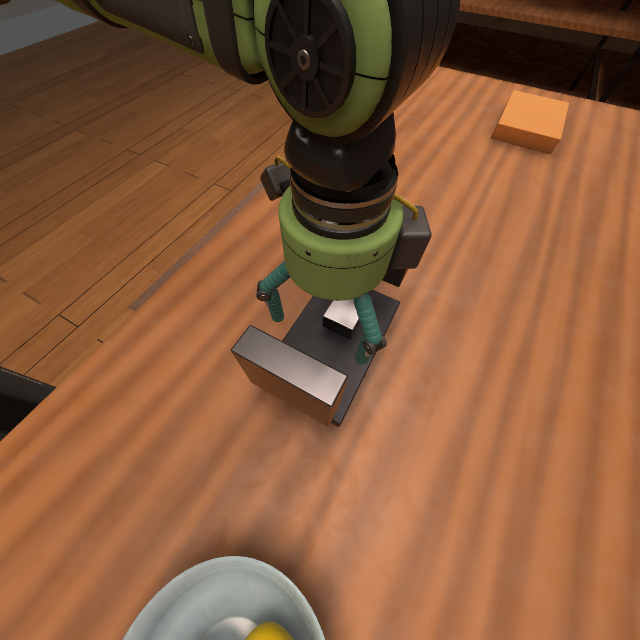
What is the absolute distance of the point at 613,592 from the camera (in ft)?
0.934

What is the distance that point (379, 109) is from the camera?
0.352 feet

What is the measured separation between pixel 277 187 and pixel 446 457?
0.354 metres

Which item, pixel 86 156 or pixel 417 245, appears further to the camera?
pixel 86 156

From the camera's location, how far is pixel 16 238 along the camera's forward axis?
5.491 feet

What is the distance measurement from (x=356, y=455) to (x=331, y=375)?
166 mm

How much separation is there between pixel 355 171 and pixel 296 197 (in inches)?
1.58

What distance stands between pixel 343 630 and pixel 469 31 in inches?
174.81

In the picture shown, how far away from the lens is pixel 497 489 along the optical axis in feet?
1.076

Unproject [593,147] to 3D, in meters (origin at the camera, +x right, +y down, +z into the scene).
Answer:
(0.665, -0.419, 0.689)

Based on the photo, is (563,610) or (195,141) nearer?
(563,610)

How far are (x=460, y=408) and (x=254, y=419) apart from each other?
10.62 inches

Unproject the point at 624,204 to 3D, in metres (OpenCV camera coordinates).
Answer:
(0.627, -0.238, 0.584)

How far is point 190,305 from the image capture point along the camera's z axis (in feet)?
1.473

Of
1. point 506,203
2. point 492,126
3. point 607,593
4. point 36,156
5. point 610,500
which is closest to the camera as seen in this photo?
point 607,593

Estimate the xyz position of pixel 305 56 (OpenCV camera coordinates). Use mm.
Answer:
(-5, -90, 97)

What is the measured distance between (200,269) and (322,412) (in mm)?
355

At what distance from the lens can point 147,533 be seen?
0.304 meters

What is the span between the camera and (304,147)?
13.5 cm

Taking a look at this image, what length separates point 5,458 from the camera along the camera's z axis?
338mm

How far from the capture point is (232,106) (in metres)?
2.492

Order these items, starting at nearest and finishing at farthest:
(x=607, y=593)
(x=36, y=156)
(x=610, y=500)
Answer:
1. (x=607, y=593)
2. (x=610, y=500)
3. (x=36, y=156)

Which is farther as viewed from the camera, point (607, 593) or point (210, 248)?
point (210, 248)
